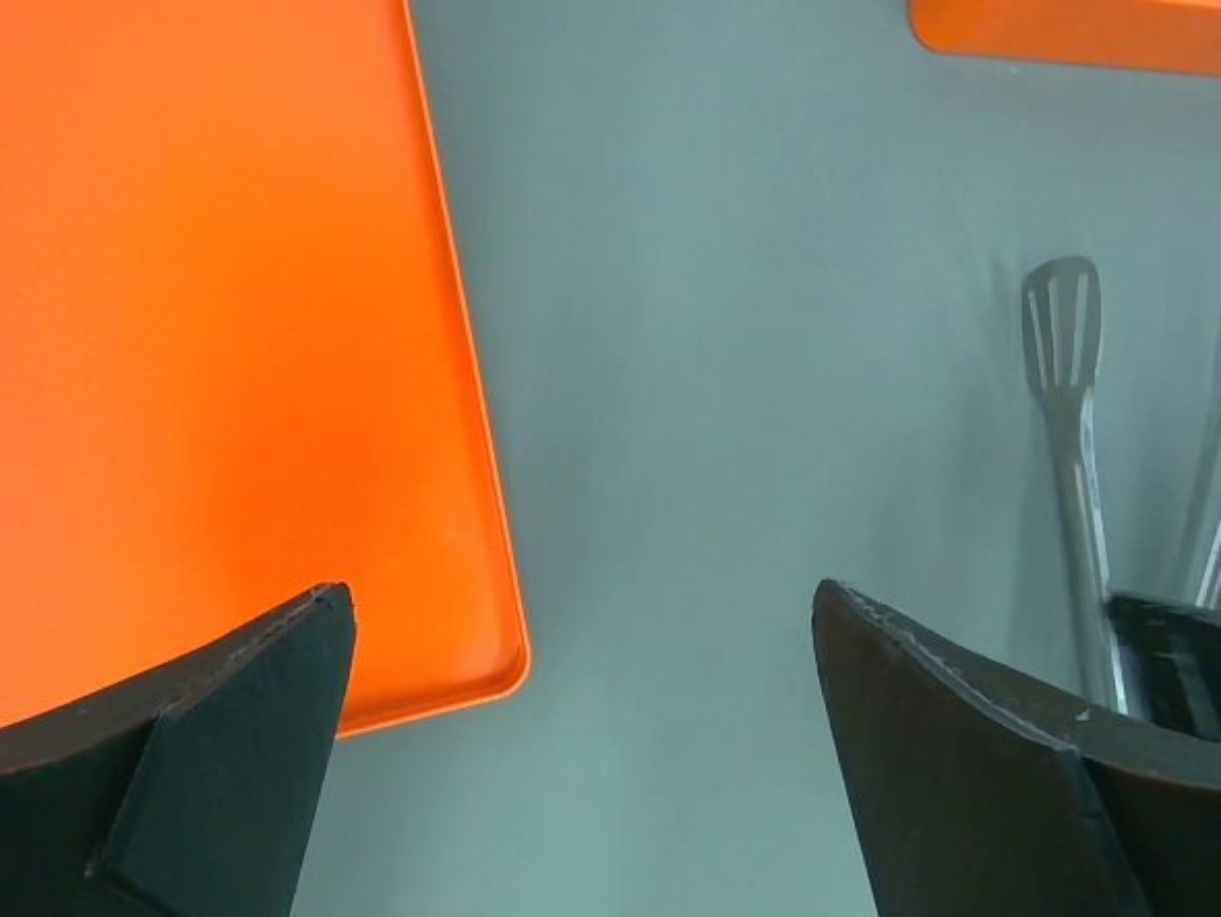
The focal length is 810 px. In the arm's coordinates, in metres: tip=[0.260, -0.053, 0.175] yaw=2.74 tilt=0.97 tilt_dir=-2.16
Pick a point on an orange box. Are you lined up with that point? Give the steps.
Orange box: at (1178, 36)
Going straight down, the gripper lands at: (479, 581)
Offset right in the picture ~ 0.308 m
Offset up in the picture ~ 0.239 m
Picture right, in the arm's axes = (cos(yaw), sin(yaw)) = (cos(2.74), sin(2.74)) = (-0.920, 0.391)
Picture up, in the arm's axes = (-sin(yaw), cos(yaw)) = (-0.391, -0.920)
Move = offset right * picture right + offset up * picture up = 0.308 * (-0.920, 0.391) + 0.239 * (-0.391, -0.920) = (-0.377, -0.099) m
New position = tip + move = (0.260, -0.053) + (-0.377, -0.099) = (-0.117, -0.152) m
Distance to move = sqrt((-0.377)**2 + (-0.099)**2) = 0.390 m
Lined up (within 0.02 m)? 0.390 >= 0.02, so no
